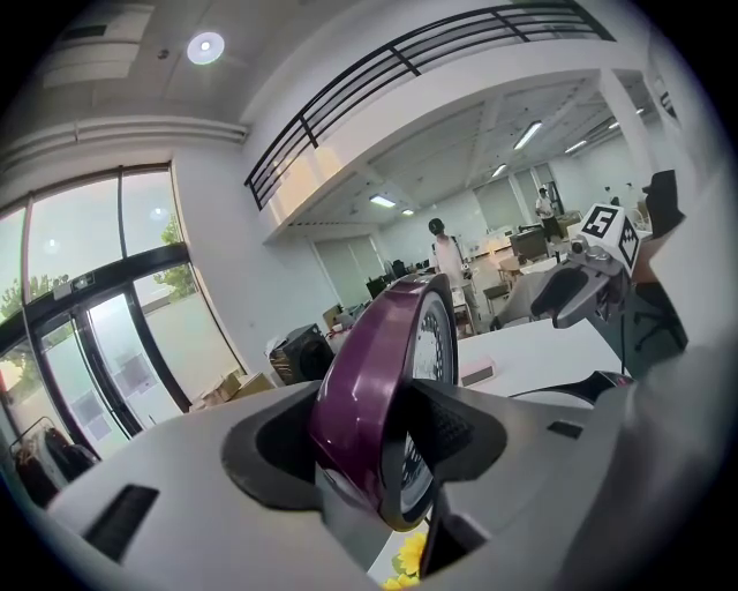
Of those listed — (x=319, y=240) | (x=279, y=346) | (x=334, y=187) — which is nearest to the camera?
(x=279, y=346)

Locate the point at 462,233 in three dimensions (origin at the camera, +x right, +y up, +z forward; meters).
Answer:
(3.558, 2.257, 5.573)

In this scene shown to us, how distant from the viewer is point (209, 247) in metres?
2.000

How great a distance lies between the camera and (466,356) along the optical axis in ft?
2.094

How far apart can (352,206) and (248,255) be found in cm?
252.2

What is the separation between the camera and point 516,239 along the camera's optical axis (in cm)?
338.1

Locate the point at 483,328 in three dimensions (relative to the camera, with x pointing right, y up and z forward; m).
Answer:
(1.746, -0.469, 2.227)

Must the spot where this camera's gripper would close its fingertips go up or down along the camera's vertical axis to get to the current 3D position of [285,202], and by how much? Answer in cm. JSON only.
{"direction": "up", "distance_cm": 142.2}

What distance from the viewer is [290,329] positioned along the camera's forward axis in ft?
9.223

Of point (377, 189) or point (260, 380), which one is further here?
point (377, 189)

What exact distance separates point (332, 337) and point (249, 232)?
2.290 meters

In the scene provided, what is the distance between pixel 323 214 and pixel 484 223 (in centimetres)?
544.3

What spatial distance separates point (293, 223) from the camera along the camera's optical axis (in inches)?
130.51

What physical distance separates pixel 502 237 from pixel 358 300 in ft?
18.204

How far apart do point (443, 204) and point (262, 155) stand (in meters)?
5.683

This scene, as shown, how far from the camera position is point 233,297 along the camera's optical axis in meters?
2.177

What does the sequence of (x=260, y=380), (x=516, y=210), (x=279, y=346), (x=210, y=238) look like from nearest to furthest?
(x=260, y=380) → (x=279, y=346) → (x=210, y=238) → (x=516, y=210)

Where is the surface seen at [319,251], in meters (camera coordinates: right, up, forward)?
(-1.057, 1.086, 4.025)

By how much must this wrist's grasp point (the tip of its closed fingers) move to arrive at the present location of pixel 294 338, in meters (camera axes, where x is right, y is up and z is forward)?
(-0.819, -0.443, 1.812)

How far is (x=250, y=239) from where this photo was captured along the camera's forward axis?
258.8 centimetres

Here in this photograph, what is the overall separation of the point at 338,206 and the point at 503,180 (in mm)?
5841

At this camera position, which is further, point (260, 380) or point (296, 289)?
point (296, 289)

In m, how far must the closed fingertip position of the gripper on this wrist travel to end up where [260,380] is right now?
1.691

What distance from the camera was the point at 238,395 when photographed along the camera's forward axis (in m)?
1.087

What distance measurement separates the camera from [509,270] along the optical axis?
2596mm

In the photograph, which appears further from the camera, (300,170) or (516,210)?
(516,210)

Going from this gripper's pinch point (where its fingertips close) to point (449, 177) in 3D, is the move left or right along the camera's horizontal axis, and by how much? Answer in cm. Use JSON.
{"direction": "right", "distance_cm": 229.3}
